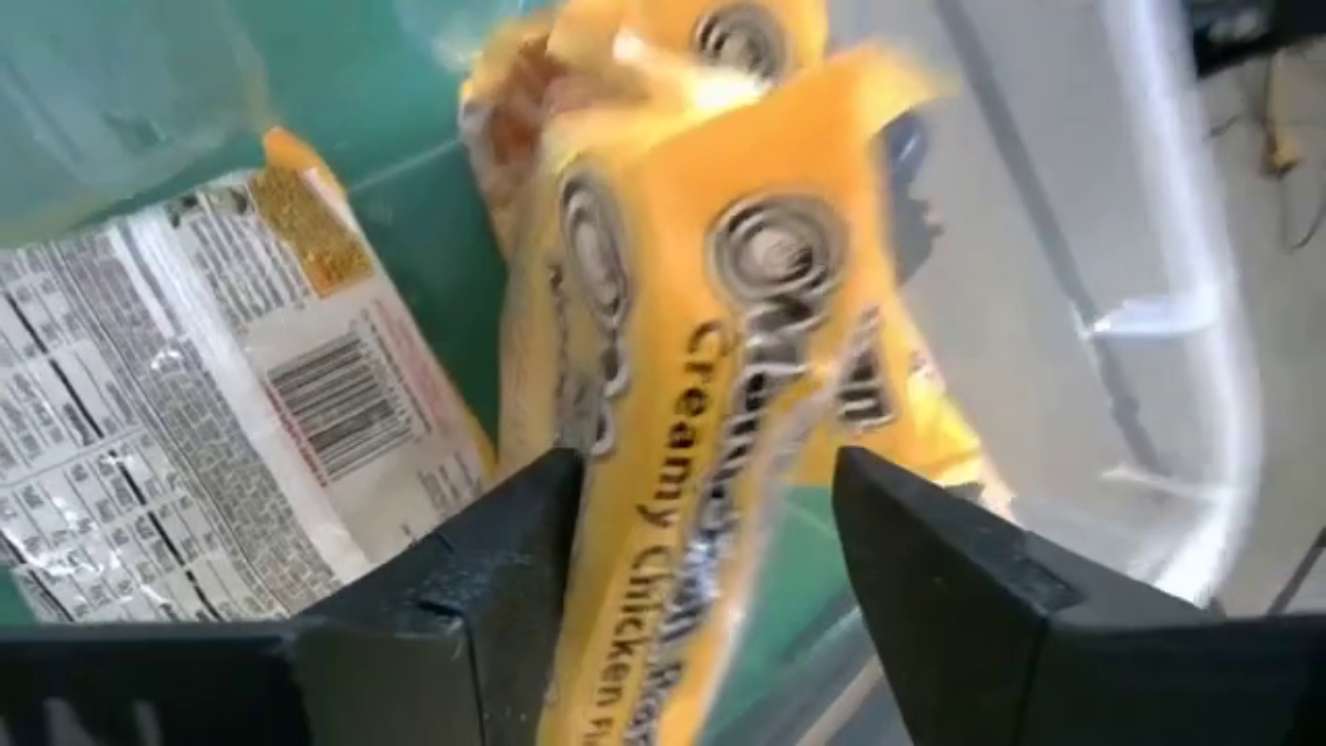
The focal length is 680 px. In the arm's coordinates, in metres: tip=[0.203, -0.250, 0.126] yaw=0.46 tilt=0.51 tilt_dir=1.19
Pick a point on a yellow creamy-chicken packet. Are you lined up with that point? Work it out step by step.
Yellow creamy-chicken packet: at (715, 394)
Spot straight below the gripper: (546, 420)
Error right in the picture ≈ -0.012 m (as if seen from straight overhead; perspective puts the point's pixel right of the landing spot)
Error up in the picture ≈ 0.016 m
Picture right, in the arm's axes = (cos(yaw), sin(yaw)) = (cos(0.46), sin(0.46)) = (0.896, 0.444)
Picture up, in the arm's axes = (-sin(yaw), cos(yaw)) = (-0.444, 0.896)
Move = error right × picture right + error up × picture up = -0.012 × (0.896, 0.444) + 0.016 × (-0.444, 0.896) = (-0.018, 0.009) m
New position = tip + move = (0.203, -0.250) + (-0.018, 0.009) = (0.185, -0.241) m
Length of the move = √((-0.018)² + 0.009²) = 0.02012 m
Lined up (within 0.02 m)? 0.02012 ≥ 0.02, so no
